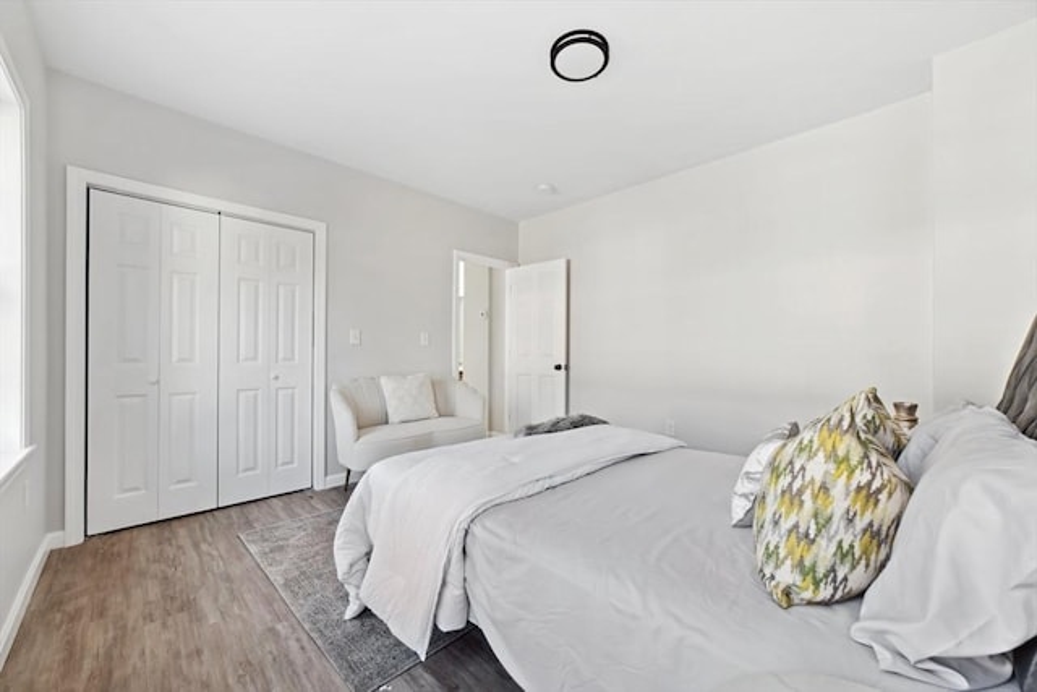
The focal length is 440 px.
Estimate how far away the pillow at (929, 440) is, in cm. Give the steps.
Opposite edges: (970, 402), (908, 481)
True span ≈ 27.4 cm
Span in pixels = √((970 − 908)² + (481 − 402)²) = 100 px
Depth = focal length × true span / span in pixels = 440 × 27.4 / 100 = 120.6 cm
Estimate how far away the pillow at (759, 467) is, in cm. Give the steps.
Opposite edges: (789, 422), (734, 527)
True span ≈ 34.0 cm
Span in pixels = √((789 − 734)² + (527 − 422)²) = 119 px
Depth = focal length × true span / span in pixels = 440 × 34.0 / 119 = 125.7 cm
